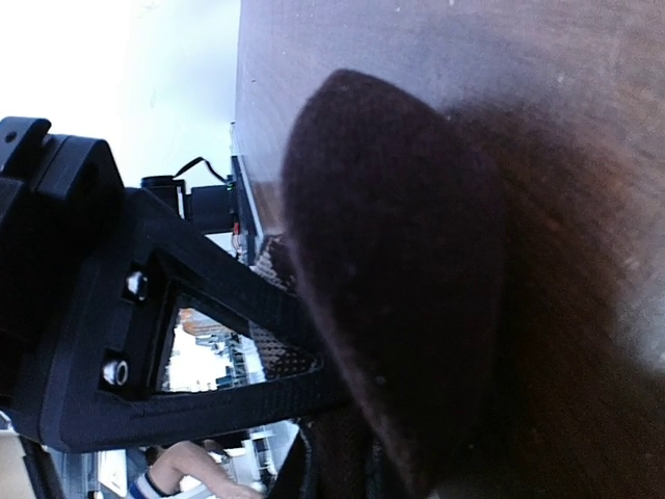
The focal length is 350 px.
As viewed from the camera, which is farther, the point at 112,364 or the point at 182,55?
the point at 182,55

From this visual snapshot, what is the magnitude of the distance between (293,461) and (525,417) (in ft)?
0.167

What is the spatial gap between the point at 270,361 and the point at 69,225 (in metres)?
0.062

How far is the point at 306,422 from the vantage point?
79 mm

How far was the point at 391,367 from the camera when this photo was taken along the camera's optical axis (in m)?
0.053

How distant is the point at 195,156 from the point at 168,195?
0.742ft

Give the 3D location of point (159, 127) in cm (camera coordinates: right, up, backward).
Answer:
(-31.0, 20.8, -53.5)

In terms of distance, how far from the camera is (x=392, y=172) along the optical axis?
2.13 inches

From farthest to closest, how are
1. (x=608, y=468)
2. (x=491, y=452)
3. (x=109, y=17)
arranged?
(x=109, y=17) > (x=491, y=452) > (x=608, y=468)

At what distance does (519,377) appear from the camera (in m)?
0.056

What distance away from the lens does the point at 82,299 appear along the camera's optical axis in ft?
0.208

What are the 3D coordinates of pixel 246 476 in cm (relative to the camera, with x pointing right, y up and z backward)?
(-25.0, -63.0, -80.4)

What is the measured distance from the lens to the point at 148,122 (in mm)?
522

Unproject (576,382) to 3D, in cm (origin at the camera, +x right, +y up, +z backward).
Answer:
(3.7, -2.1, -4.3)

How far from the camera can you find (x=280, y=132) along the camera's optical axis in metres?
0.216

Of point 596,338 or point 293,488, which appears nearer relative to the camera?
point 596,338

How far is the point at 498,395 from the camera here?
0.061 metres

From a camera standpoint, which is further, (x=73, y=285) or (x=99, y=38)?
(x=99, y=38)

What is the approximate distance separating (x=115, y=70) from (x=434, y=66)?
0.592m

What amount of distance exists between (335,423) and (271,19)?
254 millimetres

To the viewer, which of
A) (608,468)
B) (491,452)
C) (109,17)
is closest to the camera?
(608,468)

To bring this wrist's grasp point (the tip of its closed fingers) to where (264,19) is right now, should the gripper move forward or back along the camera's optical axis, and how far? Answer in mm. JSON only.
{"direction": "forward", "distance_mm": 151}

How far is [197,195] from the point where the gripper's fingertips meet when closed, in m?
0.382

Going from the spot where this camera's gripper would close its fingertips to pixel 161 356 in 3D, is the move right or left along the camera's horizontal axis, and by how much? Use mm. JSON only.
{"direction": "left", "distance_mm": 50}

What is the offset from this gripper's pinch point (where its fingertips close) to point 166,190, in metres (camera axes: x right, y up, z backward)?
(-0.216, 0.125, -0.310)

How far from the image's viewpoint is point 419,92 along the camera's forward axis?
73mm

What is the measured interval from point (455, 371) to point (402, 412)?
11mm
